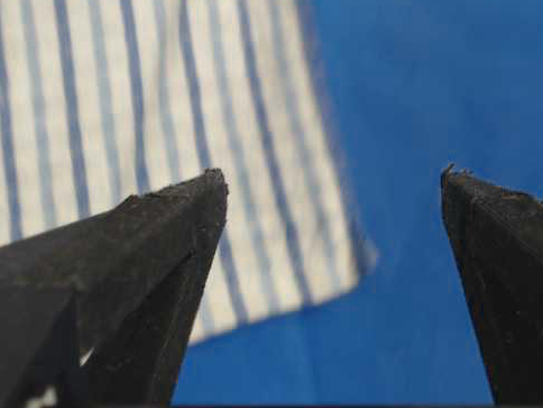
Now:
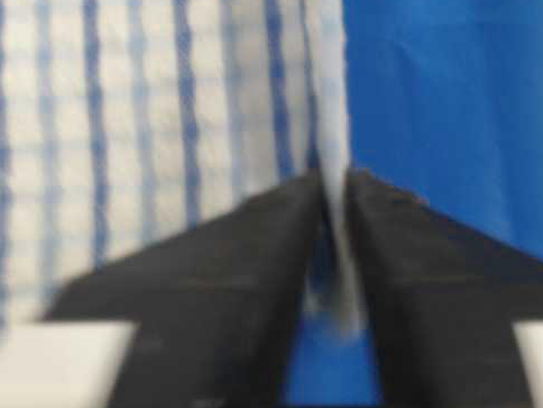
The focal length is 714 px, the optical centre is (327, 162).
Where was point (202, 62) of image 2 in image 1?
[96, 207]
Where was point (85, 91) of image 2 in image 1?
[12, 225]
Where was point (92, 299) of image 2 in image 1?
on the gripper
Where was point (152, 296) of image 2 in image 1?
on the gripper
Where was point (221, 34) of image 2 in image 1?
[111, 189]
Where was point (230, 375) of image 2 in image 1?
on the gripper
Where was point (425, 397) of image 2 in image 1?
on the gripper
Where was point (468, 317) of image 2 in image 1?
on the gripper
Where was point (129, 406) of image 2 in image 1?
on the gripper
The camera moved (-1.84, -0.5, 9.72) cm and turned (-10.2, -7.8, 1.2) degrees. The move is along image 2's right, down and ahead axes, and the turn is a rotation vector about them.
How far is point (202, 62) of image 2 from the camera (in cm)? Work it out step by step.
Match in image 1: (96, 207)
Lens distortion: small
Corrected for the turn = (96, 207) rotated by (10.2, 7.8, -1.2) degrees = (199, 84)
Disparity in y = 84 - 62 = 22 px
Pixels from centre = 84 - 162 = -78 px
Depth = (focal length * move down - pixels from centre * move ahead) / disparity = (714 * (-0.5) - (-78) * 9.72) / 22 = (-357 - (-758.16)) / 22 = 401.16 / 22 = 18.2 cm
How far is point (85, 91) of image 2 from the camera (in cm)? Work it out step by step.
Match in image 1: (12, 225)
Lens distortion: small
Corrected for the turn = (12, 225) rotated by (10.2, 7.8, -1.2) degrees = (122, 103)
Disparity in x = 122 - 85 = 37 px
Pixels from centre = 122 - 327 = -205 px
Depth = (focal length * move right - pixels from centre * move ahead) / disparity = (714 * (-1.84) - (-205) * 9.72) / 37 = (-1313.76 - (-1992.6)) / 37 = 678.84 / 37 = 18.3 cm
